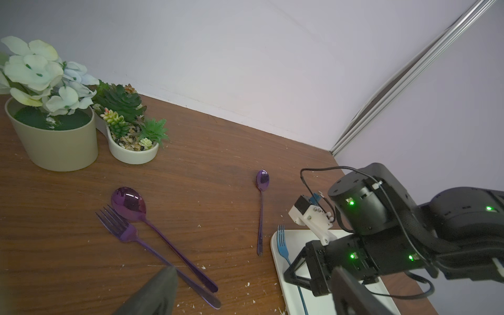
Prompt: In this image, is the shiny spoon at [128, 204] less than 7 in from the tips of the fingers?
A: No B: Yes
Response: A

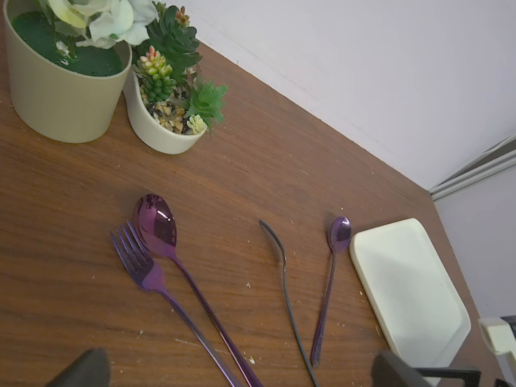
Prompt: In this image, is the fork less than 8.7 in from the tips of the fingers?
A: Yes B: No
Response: A

